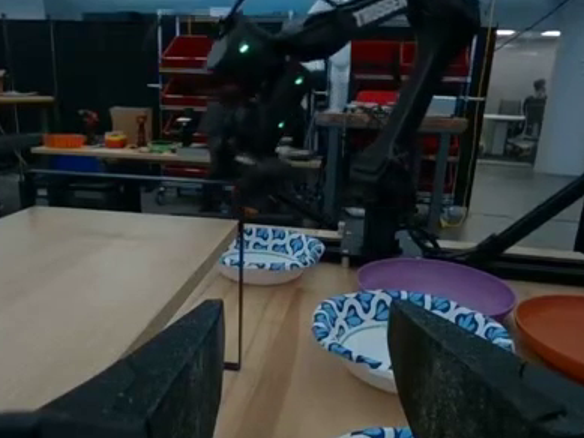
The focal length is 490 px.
Prompt: Guess how far the point at (542, 138) is from the lens.
Response: 456 centimetres

Prompt: From this vantage point, how far off is the point at (93, 270)?
Response: 29 centimetres

Prompt: How much distance separates the camera from the point at (569, 110)?
Response: 448 centimetres

